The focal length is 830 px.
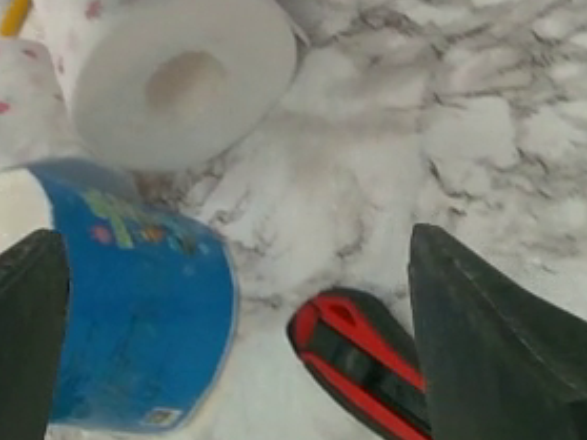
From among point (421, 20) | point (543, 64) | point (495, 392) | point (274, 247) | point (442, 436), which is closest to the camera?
point (495, 392)

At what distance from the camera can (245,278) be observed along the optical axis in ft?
1.31

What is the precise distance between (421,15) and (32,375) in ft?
0.89

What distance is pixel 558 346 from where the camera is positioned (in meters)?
0.09

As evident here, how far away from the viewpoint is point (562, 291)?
28.7 cm

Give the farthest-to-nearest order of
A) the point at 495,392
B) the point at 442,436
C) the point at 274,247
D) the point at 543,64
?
the point at 274,247 > the point at 543,64 > the point at 442,436 > the point at 495,392

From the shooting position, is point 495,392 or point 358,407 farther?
point 358,407

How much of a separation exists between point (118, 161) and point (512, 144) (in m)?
0.19

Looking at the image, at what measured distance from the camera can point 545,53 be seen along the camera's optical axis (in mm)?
307

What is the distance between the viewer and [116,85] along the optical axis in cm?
35.9

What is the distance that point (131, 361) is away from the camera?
0.36 meters

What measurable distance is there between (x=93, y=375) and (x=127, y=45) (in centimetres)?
14.0

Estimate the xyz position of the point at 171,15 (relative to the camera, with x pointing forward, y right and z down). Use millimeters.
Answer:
(342, -52, -86)

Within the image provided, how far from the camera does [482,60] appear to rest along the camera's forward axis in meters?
0.33

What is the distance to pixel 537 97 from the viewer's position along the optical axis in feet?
1.01

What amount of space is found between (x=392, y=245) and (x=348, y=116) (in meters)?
0.07

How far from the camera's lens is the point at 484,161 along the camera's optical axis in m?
0.32

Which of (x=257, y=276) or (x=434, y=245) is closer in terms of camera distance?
(x=434, y=245)

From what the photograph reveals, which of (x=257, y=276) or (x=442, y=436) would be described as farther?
(x=257, y=276)

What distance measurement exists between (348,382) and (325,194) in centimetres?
8.9

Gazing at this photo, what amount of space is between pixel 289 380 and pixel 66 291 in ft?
0.76

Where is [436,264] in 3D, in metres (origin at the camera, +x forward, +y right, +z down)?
(0.123, 0.021, 0.006)

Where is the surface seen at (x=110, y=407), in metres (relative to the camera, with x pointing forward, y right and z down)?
(0.369, -0.080, 0.081)
